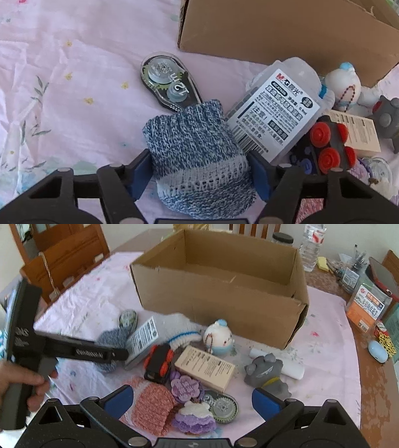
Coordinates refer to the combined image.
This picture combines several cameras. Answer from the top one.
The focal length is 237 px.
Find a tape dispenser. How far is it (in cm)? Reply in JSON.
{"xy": [169, 81], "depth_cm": 19.8}
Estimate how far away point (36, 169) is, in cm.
13.5
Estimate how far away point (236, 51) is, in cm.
23.3
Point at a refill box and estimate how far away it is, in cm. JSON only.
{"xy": [277, 110], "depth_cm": 16.8}
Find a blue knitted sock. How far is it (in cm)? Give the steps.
Location: (198, 158)
Opposite edges: (155, 180), (243, 152)
Apparent size = √((243 - 155)² + (180 - 152)²) = 92 px
True size ≈ 5.2 cm
Distance from the camera = focal length × true size / apparent size = 237 × 5.2 / 92 = 13.4 cm
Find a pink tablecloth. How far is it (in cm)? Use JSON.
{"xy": [61, 28], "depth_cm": 21.6}
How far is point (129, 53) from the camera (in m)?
0.218
